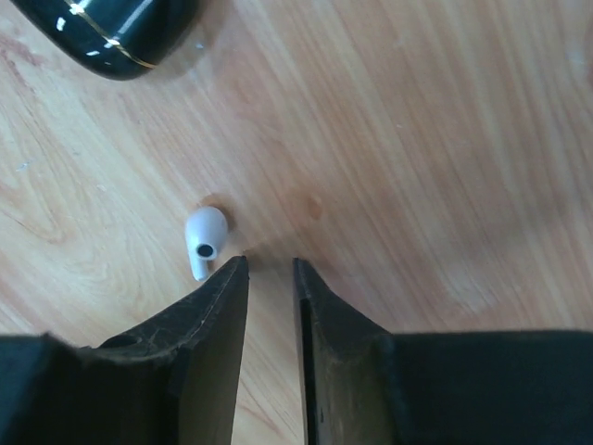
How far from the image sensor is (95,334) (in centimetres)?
17.4

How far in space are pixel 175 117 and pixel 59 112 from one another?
41mm

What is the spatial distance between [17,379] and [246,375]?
156 millimetres

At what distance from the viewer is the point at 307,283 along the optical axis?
0.116 metres

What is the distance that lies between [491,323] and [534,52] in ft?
0.318

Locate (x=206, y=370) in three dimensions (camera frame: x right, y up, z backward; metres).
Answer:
(-0.018, -0.029, -0.077)

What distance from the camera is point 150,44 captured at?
104 millimetres

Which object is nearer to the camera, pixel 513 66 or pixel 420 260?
pixel 513 66

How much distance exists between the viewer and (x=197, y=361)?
0.070 m

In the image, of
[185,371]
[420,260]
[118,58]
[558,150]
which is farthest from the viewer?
[420,260]

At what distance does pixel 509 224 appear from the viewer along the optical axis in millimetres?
137

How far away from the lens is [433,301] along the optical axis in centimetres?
15.3

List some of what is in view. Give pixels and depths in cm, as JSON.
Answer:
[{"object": "black charging case", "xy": [116, 28], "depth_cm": 9.9}, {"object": "white earbud", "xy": [204, 240], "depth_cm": 13.6}]

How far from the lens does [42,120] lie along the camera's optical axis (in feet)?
0.441

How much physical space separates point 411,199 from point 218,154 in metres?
0.068

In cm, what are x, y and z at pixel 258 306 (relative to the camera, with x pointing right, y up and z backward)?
(-1.5, -3.4, -16.1)

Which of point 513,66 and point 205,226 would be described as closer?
point 513,66

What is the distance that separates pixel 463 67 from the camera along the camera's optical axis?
0.386 feet
